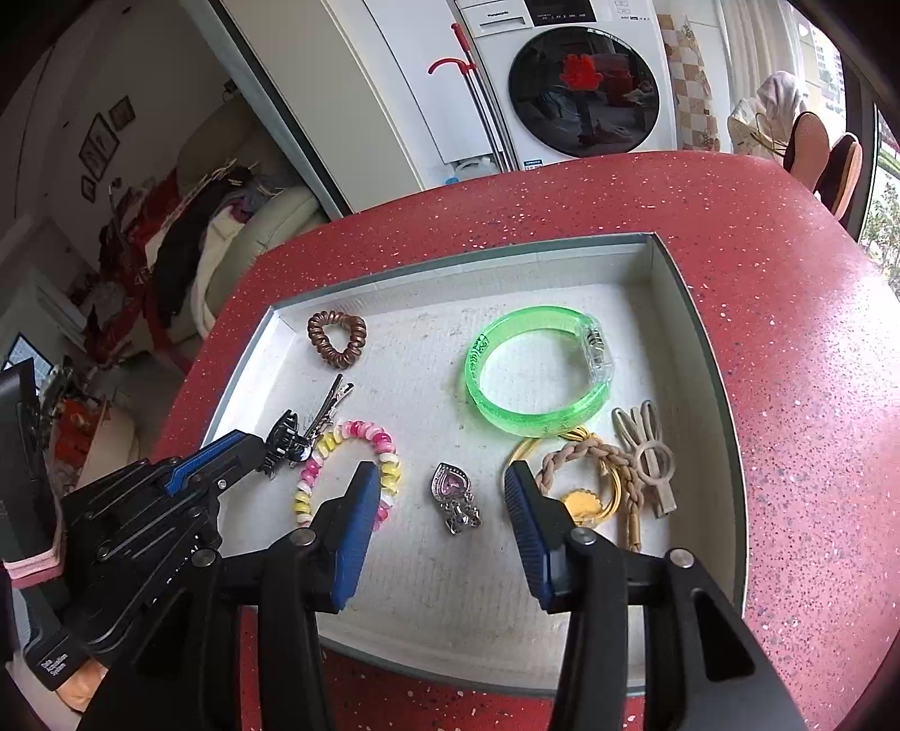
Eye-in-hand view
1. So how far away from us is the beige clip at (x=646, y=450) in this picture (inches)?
5.1 inches
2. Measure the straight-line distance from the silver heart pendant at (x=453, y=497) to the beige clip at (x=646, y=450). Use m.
0.089 metres
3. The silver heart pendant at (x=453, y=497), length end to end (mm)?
32 millimetres
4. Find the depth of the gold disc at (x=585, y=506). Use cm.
12.3 centimetres
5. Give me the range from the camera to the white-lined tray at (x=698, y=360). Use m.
0.119 metres
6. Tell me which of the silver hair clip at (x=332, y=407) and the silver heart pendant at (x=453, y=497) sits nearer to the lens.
the silver heart pendant
